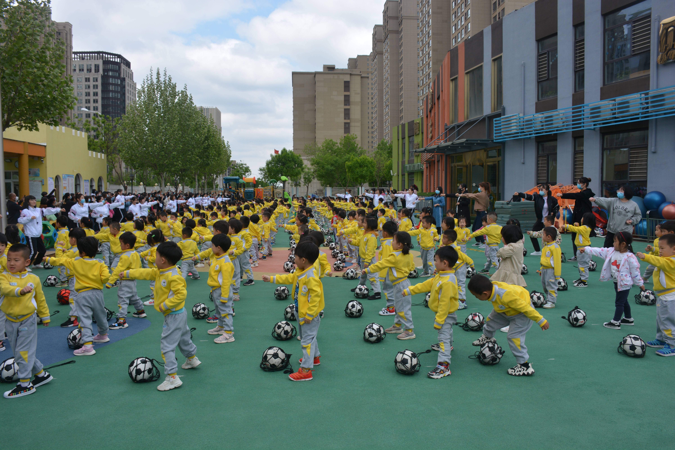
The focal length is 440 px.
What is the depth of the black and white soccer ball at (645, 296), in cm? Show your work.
Endpoints: (634, 297), (656, 297)
Actual span ~ 40.6 cm
Apparent span = 656 - 634 = 22 px
Depth = focal length * actual span / apparent span = 440 * 40.6 / 22 = 812.0 cm
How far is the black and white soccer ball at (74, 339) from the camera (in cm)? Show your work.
Endpoints: (77, 326), (77, 349)
Actual span ~ 31.9 cm
Apparent span = 349 - 326 = 23 px
Depth = focal length * actual span / apparent span = 440 * 31.9 / 23 = 610.3 cm
